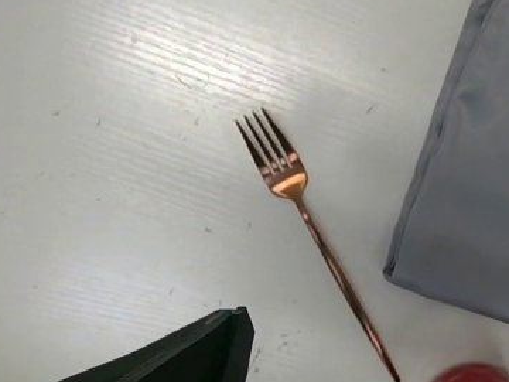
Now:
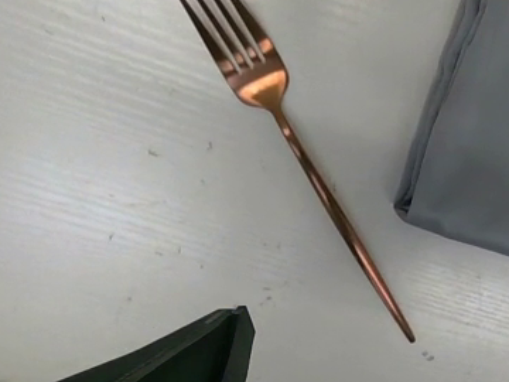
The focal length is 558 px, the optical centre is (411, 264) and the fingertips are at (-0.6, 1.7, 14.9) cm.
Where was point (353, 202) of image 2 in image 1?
[353, 269]
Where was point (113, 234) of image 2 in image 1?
[173, 289]
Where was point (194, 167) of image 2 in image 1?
[236, 241]
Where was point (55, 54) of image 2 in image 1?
[149, 162]
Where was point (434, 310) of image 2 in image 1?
[415, 356]
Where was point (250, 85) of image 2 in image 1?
[280, 183]
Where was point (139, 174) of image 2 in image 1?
[196, 246]
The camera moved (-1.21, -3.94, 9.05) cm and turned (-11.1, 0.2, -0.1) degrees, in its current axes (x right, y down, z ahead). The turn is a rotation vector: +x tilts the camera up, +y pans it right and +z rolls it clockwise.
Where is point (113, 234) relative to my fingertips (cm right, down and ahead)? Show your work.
Match in image 1: (173, 289)
Lens distortion: small
Without the rotation = (173, 289) rotated by (11.1, -0.2, 0.1) degrees = (168, 180)
Disparity in x = 168 - 113 = 55 px
Pixels from centre = 168 - 411 = -243 px
Depth = (focal length × move right - pixels from centre × move ahead) / disparity = (558 × (-1.21) - (-243) × 9.05) / 55 = (-675.18 - (-2199.15)) / 55 = 1523.97 / 55 = 27.7 cm
Right of the camera ≈ -15.0 cm
Down from the camera ≈ -1.5 cm
Offset = (right, down, depth) - fingertips = (-15.0, -1.5, 27.7) - (-0.6, 1.7, 14.9) = (-14.4, -3.2, 12.8) cm
Between the fingers? no
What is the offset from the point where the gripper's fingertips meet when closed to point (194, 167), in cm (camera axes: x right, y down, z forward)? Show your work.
Match in image 1: (236, 241)
Lens distortion: small
Without the rotation = (236, 241) rotated by (11.1, -0.2, 0.1) degrees = (229, 130)
Disparity in y = 130 - 167 = -37 px
Pixels from centre = 130 - 264 = -134 px
Depth = (focal length × move down - pixels from centre × move ahead) / disparity = (558 × (-3.94) - (-134) × 9.05) / (-37) = (-2198.52 - (-1212.7)) / (-37) = -985.82 / (-37) = 26.6 cm
Right of the camera = (x - centre x) × depth / focal length = (194 - 411) × 26.6 / 558 = -10.3 cm
Down from the camera = (y - centre y) × depth / focal length = (167 - 264) × 26.6 / 558 = -4.6 cm
Offset = (right, down, depth) - fingertips = (-10.3, -4.6, 26.6) - (-0.6, 1.7, 14.9) = (-9.7, -6.3, 11.7) cm
Between the fingers? no
